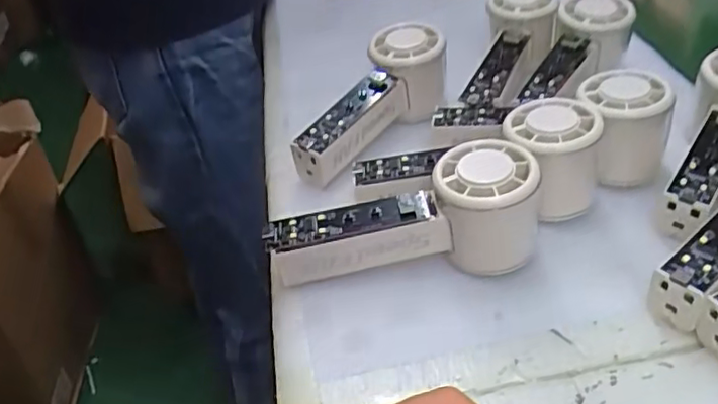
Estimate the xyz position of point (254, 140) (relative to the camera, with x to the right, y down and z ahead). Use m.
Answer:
(-0.105, -0.061, 0.647)

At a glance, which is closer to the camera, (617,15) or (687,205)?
(687,205)

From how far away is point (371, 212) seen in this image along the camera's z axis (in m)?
0.367

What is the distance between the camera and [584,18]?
51.4 cm

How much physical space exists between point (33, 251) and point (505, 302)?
1.141m

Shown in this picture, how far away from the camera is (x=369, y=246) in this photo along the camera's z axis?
363 millimetres

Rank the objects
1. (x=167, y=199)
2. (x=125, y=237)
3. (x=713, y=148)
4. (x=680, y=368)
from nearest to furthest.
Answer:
1. (x=680, y=368)
2. (x=713, y=148)
3. (x=167, y=199)
4. (x=125, y=237)

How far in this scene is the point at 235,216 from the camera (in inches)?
26.65

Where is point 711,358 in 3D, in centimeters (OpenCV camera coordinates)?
(17.6, 7.8, 32.2)

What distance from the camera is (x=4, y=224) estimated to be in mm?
1141

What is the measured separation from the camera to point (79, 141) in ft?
3.896

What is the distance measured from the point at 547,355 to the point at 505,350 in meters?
0.021

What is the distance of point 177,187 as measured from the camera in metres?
0.681

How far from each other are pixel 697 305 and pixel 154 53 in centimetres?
47.7

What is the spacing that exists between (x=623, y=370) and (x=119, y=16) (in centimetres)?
45.2

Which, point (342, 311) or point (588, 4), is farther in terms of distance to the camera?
point (588, 4)

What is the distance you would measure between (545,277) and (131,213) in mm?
922

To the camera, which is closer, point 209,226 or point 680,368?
point 680,368

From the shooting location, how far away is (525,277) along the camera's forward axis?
36.8cm

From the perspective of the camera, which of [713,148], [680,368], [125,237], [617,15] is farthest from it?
[125,237]

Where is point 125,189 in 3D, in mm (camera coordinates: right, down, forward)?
(-399, -22, 1106)

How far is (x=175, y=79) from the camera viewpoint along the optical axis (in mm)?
625

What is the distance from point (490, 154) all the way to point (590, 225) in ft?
0.287
